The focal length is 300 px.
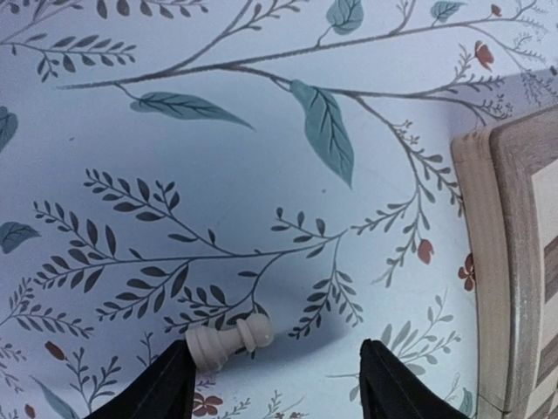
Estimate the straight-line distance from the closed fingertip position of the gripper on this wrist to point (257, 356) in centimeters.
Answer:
1.0

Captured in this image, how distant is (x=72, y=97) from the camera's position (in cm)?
8.4

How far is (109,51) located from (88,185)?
4.8 centimetres

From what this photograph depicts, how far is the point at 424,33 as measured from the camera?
10.3 cm

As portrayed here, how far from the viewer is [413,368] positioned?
111 millimetres

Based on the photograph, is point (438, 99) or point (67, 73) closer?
point (67, 73)

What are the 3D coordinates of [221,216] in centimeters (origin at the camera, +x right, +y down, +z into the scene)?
(-1.8, 0.3, 9.5)

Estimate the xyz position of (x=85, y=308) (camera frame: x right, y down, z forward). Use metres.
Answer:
(-0.070, 0.037, 0.088)

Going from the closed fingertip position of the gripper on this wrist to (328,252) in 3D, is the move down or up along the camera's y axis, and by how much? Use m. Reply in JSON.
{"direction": "up", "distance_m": 0.035}

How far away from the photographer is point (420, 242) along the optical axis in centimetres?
10.7

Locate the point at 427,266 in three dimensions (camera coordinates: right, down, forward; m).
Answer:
(0.061, 0.025, 0.108)

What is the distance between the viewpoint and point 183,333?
3.72 inches

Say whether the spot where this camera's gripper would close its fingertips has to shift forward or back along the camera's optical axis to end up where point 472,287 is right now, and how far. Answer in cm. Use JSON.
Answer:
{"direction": "forward", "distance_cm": 2.0}

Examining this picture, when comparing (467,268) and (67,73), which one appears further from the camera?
(467,268)

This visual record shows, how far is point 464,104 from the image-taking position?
108 mm

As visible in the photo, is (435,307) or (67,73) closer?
(67,73)

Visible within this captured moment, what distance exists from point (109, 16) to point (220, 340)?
0.415 ft

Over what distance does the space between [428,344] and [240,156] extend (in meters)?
0.112

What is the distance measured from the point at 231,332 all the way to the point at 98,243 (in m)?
0.056

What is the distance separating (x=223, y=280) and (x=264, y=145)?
0.047 m

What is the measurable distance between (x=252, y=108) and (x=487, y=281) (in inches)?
4.69

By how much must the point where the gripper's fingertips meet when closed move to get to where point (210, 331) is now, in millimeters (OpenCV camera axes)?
(-24, -8, 2)

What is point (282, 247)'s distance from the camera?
0.098 meters

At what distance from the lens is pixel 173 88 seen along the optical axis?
0.294 ft

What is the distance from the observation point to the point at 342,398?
0.348 feet
